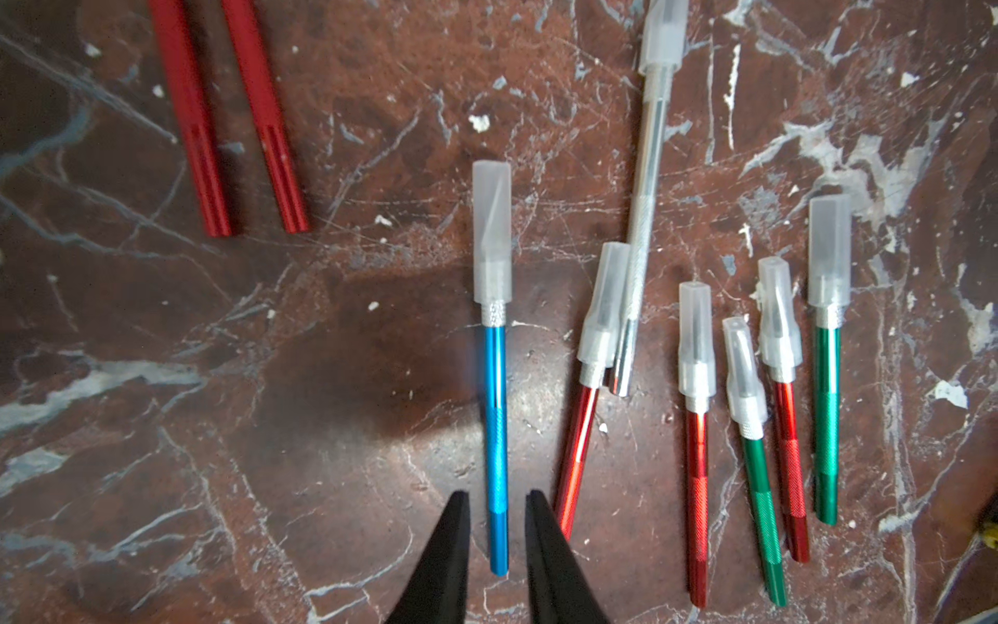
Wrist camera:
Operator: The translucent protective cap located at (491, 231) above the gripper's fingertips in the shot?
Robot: Yes.
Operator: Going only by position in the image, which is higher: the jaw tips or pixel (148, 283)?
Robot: Pixel (148, 283) is higher in the image.
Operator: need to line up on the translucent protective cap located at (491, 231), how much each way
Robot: Move 1 mm left and 60 mm up.
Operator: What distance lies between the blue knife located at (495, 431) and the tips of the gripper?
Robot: About 30 mm.
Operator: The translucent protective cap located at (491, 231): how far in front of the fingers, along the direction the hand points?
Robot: Approx. 44 mm.
